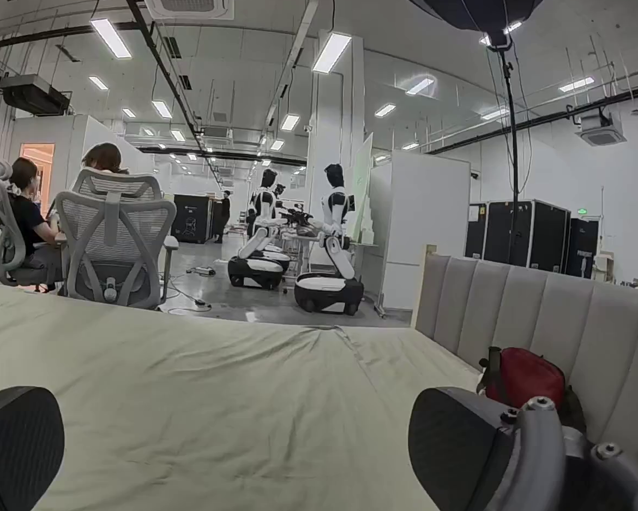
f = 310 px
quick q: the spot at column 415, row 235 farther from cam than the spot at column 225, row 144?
Nope
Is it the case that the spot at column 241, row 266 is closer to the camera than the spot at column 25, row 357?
Nope
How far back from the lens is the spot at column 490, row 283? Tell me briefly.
95 cm or so.
